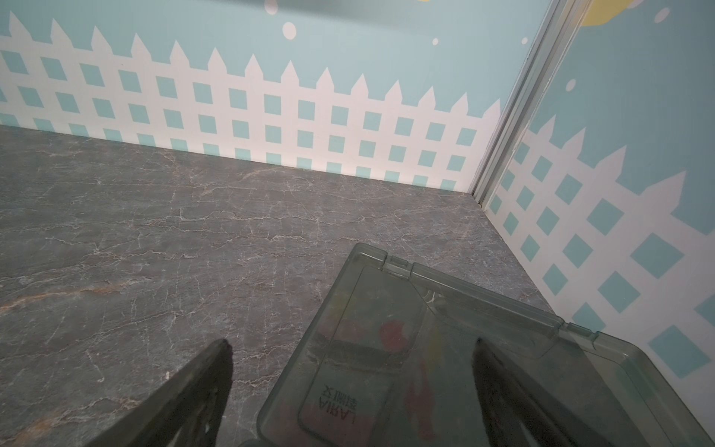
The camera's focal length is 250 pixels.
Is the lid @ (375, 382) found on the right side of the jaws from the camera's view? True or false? True
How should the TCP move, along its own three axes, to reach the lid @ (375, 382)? Right: 2.1 cm; down: 11.2 cm; forward: 5.8 cm
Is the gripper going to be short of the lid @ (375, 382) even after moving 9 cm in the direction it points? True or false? False
